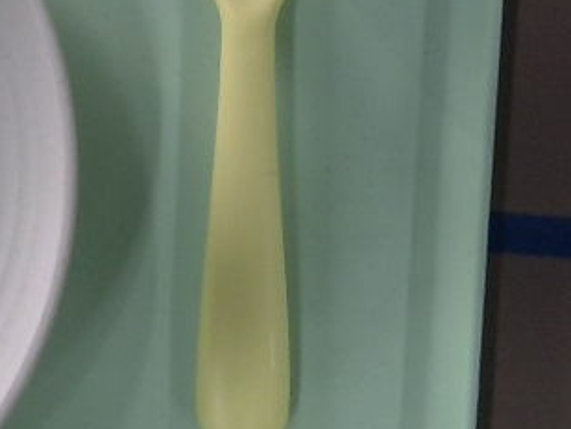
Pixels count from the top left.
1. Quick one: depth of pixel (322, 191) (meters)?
About 0.210 meters
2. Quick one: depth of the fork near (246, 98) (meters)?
About 0.204 meters
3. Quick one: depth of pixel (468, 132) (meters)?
About 0.207 meters
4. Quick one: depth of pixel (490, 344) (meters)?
About 0.213 meters
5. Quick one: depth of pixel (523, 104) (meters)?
About 0.210 meters
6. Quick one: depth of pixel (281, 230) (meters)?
About 0.207 meters
